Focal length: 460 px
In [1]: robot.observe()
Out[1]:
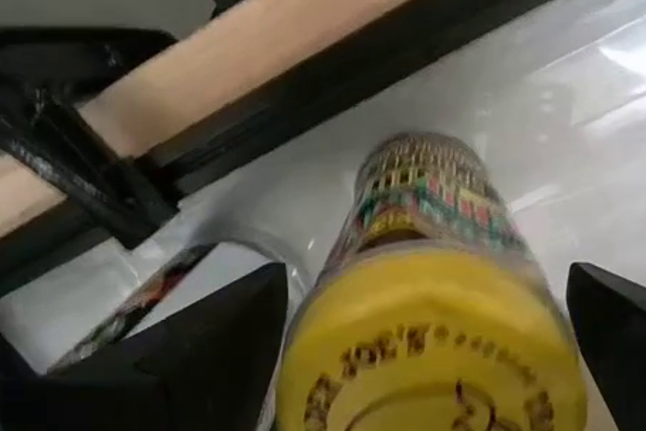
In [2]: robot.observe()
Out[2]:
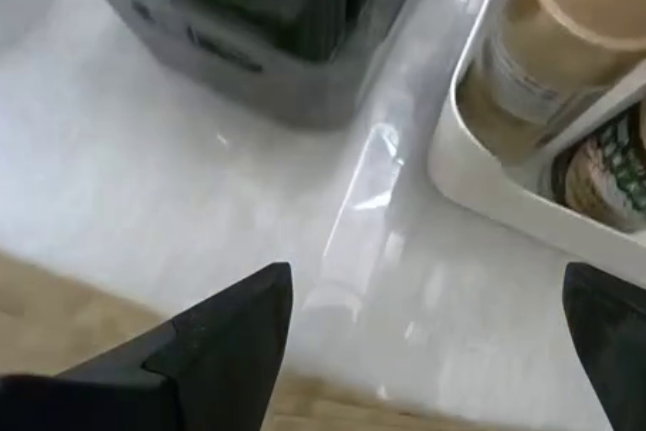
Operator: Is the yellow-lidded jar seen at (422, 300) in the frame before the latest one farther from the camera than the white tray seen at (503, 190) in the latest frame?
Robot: nope
